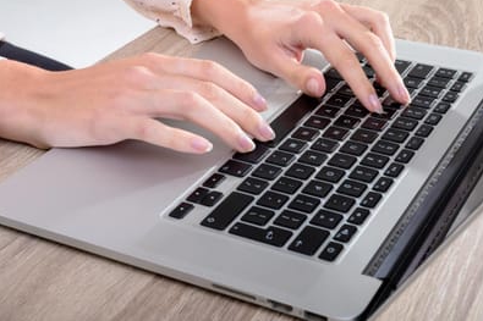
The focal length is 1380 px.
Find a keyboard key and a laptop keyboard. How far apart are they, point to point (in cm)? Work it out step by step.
Keyboard key: at (262, 233), depth ≈ 76.9 cm
Laptop keyboard: at (325, 164), depth ≈ 83.3 cm
Offset in the image plane ≈ 5.2 cm
Depth offset = 83.3 - 76.9 = 6.4 cm
Straight-line distance = √(offset in the image plane² + depth offset²) = √(5.2² + 6.4²) = 8.2 cm
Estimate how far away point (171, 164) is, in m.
0.849
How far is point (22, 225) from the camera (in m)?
0.809
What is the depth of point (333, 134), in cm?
86.9
